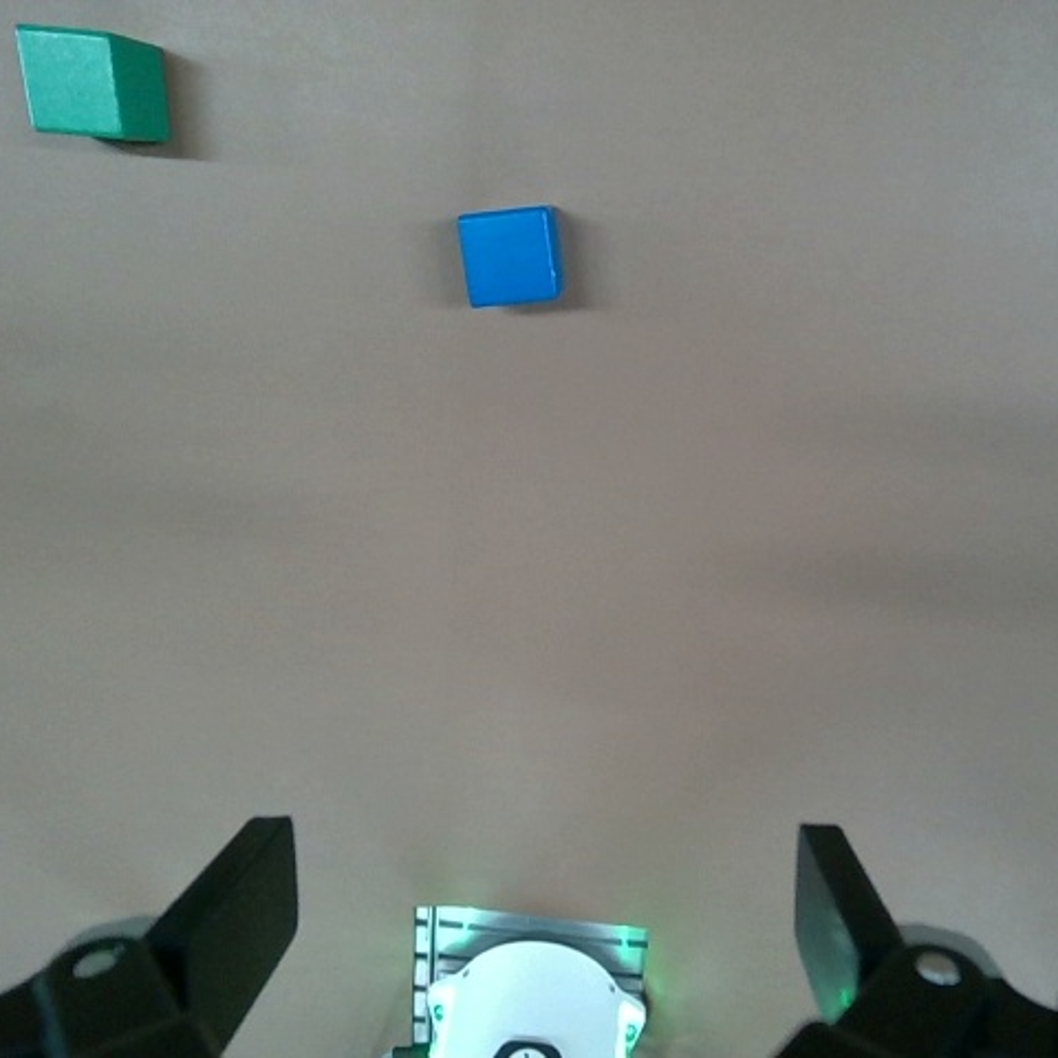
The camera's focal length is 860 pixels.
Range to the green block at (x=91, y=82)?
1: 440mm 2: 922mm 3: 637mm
1: 440mm
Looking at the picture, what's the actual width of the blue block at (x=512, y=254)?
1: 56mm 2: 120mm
1: 56mm
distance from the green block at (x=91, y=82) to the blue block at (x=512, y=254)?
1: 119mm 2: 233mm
2: 233mm
